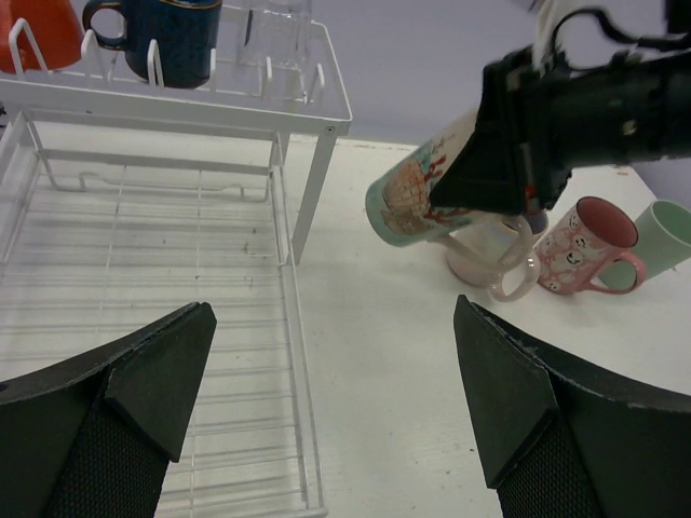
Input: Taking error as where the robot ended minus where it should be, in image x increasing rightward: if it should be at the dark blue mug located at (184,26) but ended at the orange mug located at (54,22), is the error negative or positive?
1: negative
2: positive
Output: 1
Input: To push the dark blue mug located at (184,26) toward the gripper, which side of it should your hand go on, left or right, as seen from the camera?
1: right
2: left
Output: 2
